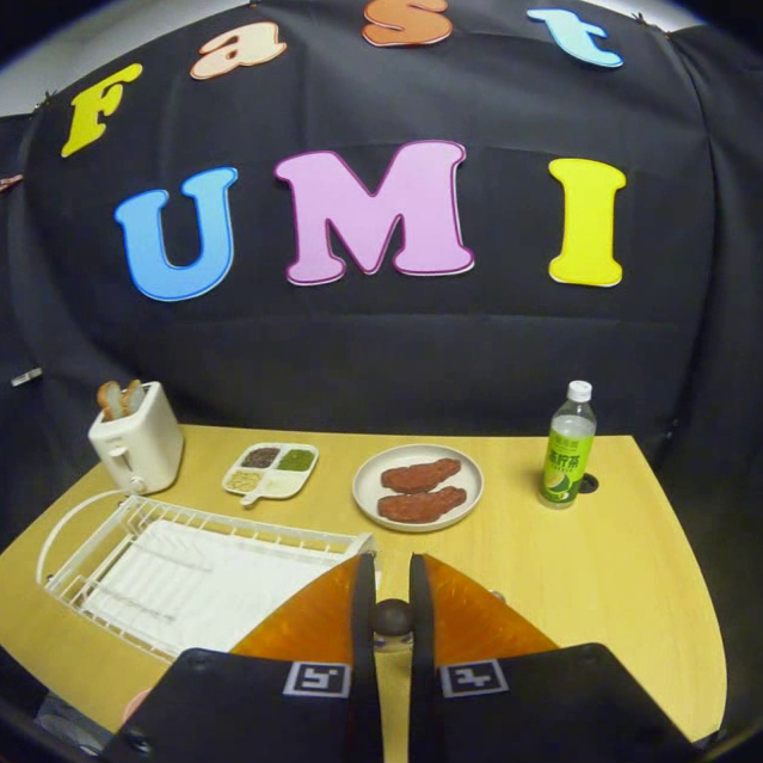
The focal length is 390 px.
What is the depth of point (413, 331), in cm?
71.2
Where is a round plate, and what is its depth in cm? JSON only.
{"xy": [369, 491], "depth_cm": 57.3}
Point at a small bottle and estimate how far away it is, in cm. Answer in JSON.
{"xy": [568, 444], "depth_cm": 45.6}
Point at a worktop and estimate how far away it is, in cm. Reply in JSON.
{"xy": [578, 568], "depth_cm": 40.0}
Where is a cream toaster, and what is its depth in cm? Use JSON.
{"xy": [136, 444], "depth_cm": 53.4}
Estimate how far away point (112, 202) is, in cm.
59.5
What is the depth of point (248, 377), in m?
0.78
